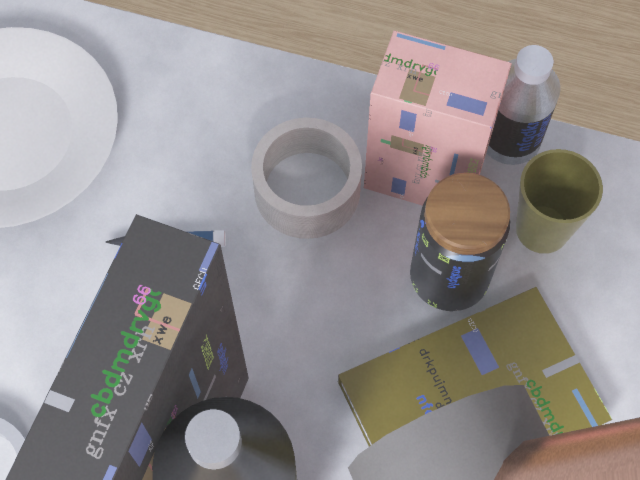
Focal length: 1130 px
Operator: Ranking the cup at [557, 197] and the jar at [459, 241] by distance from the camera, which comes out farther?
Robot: cup
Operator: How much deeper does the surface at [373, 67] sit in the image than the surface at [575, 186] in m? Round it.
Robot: 0.88
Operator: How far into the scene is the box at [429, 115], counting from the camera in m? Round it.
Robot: 0.88
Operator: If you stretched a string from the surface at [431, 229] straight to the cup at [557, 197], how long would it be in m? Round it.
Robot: 0.19
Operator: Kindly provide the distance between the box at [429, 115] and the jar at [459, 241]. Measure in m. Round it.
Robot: 0.10
